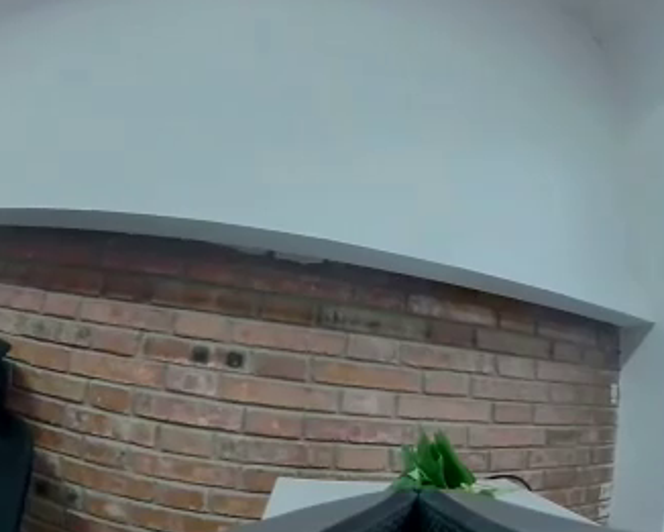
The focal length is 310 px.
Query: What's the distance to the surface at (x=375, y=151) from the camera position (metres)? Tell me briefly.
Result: Close to 0.63 m.
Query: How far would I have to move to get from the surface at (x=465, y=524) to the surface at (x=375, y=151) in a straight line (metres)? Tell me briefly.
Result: It's about 0.65 m.
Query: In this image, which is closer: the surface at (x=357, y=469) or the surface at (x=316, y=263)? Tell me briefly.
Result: Looks like the surface at (x=357, y=469).
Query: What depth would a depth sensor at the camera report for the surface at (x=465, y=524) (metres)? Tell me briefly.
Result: 0.06 m, roughly.
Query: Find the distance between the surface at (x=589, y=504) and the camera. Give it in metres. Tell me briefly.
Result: Close to 0.47 m.
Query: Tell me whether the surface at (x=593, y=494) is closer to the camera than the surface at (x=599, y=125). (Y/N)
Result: Y.
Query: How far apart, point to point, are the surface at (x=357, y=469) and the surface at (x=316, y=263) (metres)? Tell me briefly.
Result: They're about 0.44 m apart.
